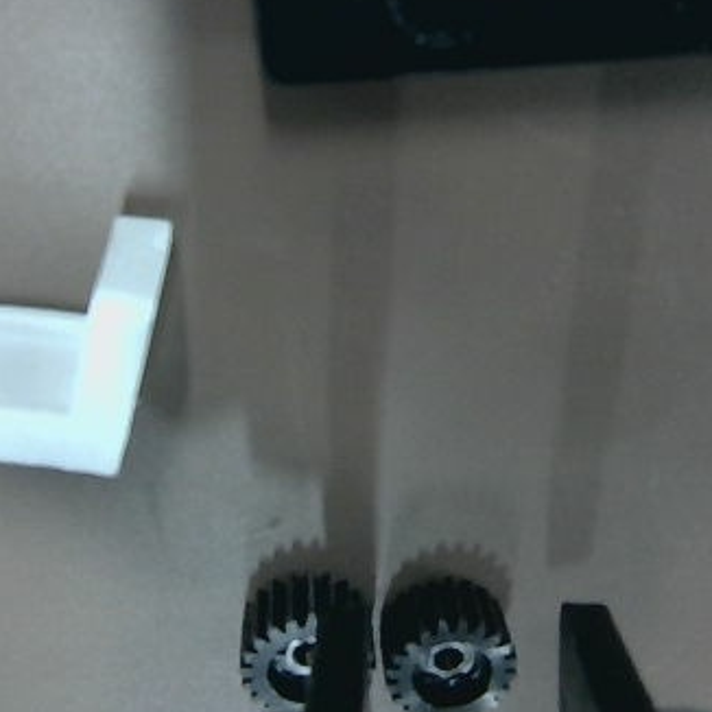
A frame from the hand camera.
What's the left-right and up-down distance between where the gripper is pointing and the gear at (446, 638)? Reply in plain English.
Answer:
In the plane at right angles to the fingers, the tool must move to align with the gear at (446, 638) by 3 millimeters left and 4 millimeters up.
